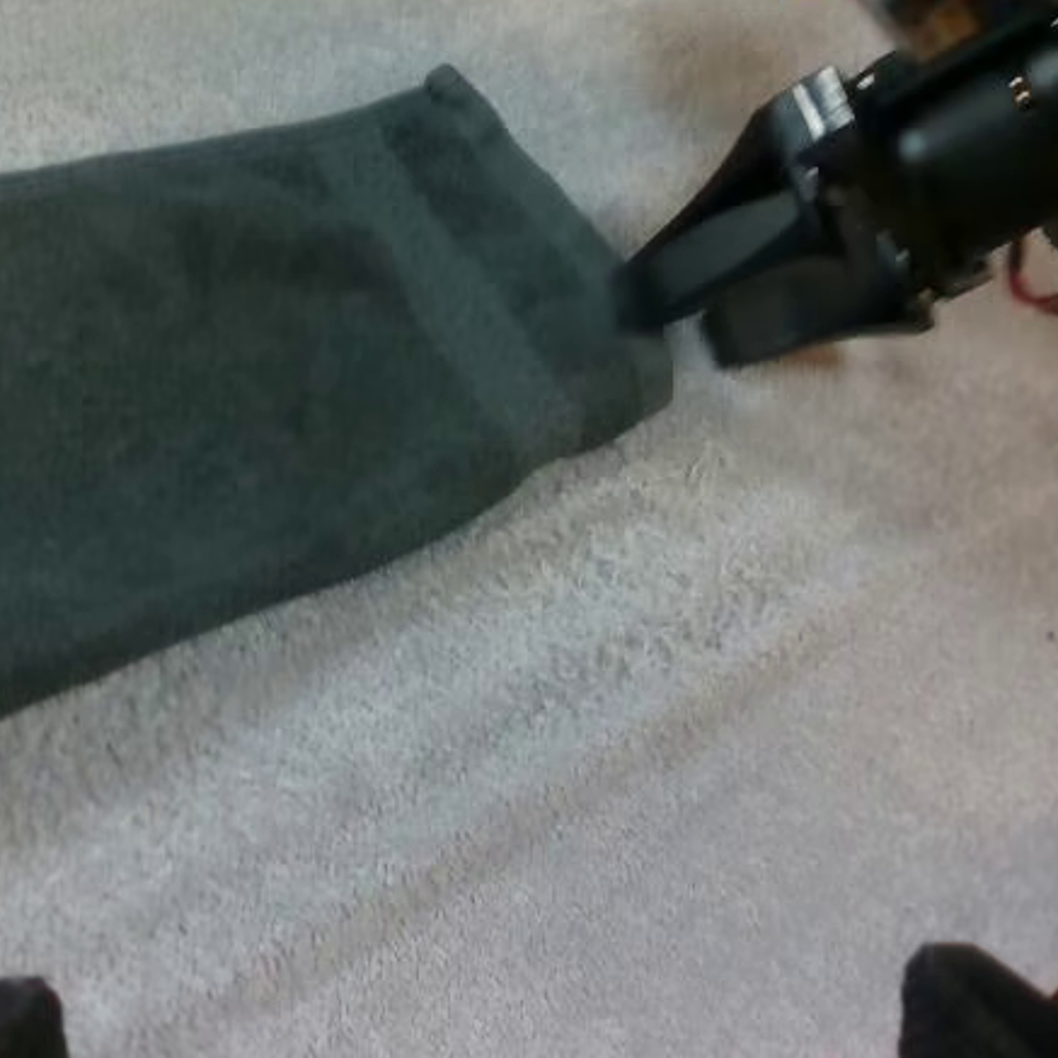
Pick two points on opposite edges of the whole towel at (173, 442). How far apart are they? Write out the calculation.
Actual span ≈ 13.4 cm
Edge pixels: (64, 168), (241, 613)
Span in the image = √((241 − 64)² + (613 − 168)²) = 479 px
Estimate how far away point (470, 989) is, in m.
0.371
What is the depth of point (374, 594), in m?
0.402
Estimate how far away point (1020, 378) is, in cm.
56.4
